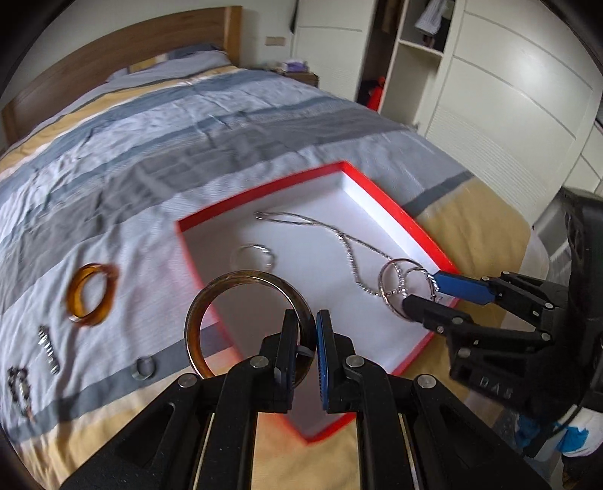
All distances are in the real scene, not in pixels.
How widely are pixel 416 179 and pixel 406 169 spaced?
3.1cm

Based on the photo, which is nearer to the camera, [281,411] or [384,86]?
[281,411]

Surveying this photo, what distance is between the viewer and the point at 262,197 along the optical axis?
23.0cm

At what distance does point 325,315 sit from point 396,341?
115 millimetres

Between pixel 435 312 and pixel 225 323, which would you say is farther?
pixel 225 323

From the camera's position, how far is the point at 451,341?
0.109 metres

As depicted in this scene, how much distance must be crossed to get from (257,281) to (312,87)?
2.645 ft

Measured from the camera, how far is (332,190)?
28.3 cm

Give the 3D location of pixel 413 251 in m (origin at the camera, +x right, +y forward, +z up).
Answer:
(0.118, 0.239, 0.006)

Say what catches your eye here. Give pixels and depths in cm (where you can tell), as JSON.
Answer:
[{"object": "brownish translucent bangle", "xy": [196, 312]}, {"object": "small silver hoop", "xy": [254, 257]}, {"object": "red-rimmed box", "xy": [264, 189], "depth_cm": 22.5}, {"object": "amber bangle", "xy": [92, 294]}, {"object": "small ring", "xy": [145, 368]}, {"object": "twisted silver bangle", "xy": [432, 280]}]

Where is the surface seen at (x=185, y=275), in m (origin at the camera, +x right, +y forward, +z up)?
(-0.114, 0.198, -0.018)

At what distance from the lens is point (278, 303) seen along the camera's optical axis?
19.6cm

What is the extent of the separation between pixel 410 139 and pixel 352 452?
1.883ft

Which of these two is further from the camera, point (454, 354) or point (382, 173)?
point (382, 173)

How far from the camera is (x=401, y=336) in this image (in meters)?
0.192

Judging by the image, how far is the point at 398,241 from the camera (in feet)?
0.823

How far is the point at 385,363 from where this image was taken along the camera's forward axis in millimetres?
176

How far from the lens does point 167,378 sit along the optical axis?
0.469 ft
